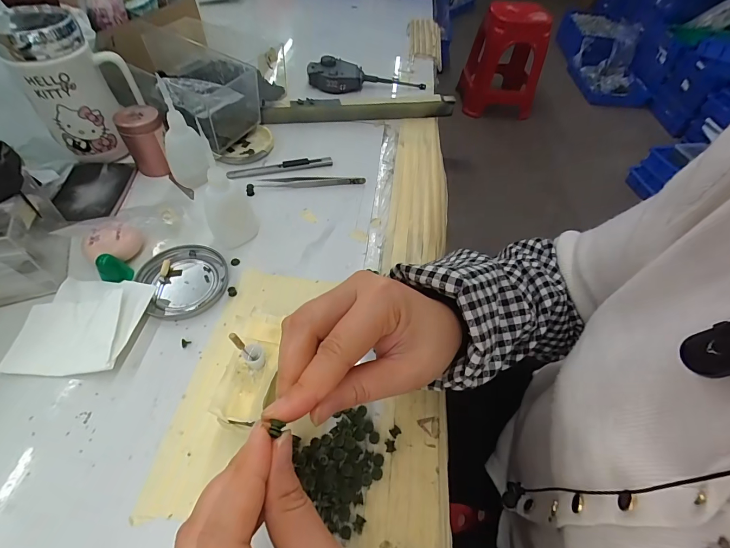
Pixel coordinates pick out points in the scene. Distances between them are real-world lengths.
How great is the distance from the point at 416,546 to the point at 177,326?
24.5cm

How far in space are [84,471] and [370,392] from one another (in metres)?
0.209

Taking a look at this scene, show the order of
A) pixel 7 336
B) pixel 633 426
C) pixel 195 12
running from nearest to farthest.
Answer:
1. pixel 633 426
2. pixel 7 336
3. pixel 195 12

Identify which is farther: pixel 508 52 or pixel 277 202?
pixel 508 52

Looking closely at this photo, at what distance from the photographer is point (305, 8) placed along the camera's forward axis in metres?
0.969

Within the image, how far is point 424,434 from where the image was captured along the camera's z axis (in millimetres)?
260

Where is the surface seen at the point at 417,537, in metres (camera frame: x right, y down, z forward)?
(0.033, 0.168, 0.224)

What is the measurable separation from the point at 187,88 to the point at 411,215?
0.339 m

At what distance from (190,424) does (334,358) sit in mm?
159

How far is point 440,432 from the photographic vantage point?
0.862ft

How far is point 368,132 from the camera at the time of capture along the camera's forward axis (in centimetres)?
50.5

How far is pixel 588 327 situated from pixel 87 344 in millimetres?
383

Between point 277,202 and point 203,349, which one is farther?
point 277,202

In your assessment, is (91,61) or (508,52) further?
(508,52)

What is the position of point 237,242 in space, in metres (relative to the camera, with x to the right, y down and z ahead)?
(-0.128, -0.032, 0.352)

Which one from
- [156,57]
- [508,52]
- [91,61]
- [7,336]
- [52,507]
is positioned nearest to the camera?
[52,507]

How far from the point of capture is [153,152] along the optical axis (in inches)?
15.68

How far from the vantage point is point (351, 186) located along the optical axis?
0.427 meters

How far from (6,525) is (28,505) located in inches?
0.49

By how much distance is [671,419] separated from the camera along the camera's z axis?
0.574 ft

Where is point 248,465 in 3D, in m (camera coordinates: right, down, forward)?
(-0.047, 0.077, 0.140)

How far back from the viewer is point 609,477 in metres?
0.191

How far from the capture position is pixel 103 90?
0.389 m
